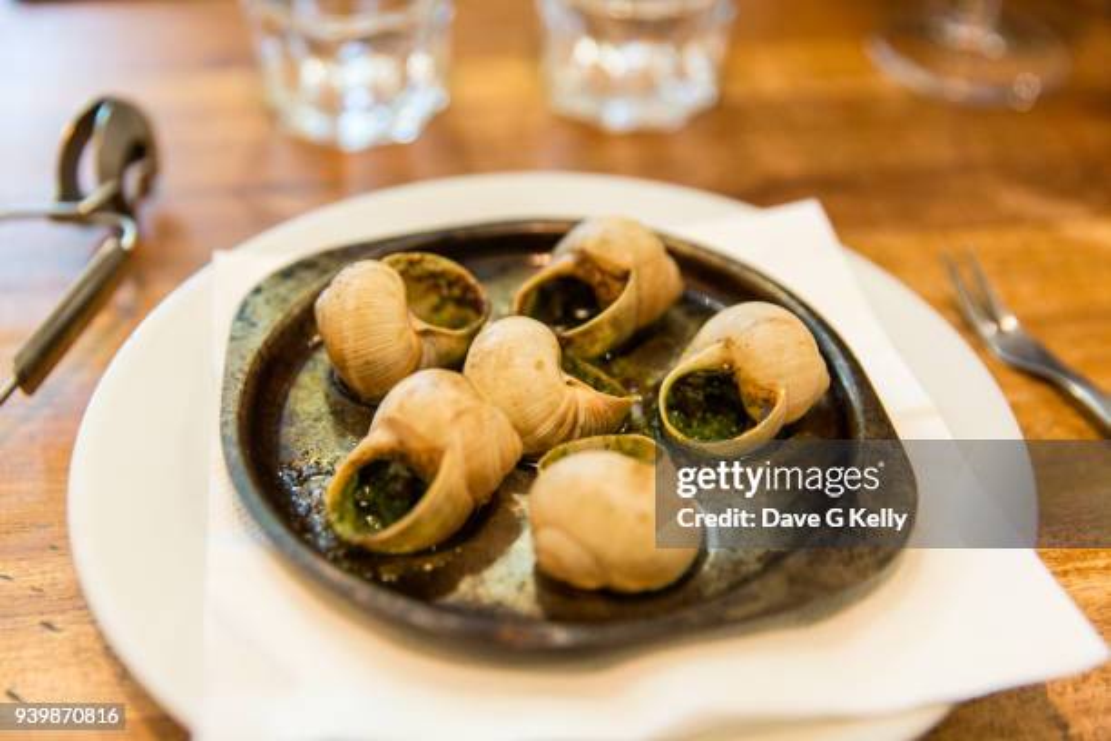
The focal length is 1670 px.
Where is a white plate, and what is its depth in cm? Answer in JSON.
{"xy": [178, 420], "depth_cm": 42.0}
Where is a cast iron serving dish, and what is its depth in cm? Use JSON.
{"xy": [494, 542], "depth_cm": 38.9}
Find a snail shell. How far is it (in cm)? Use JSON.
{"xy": [429, 453], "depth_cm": 38.0}
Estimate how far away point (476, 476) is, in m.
0.38
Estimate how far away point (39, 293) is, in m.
0.51
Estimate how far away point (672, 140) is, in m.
0.61
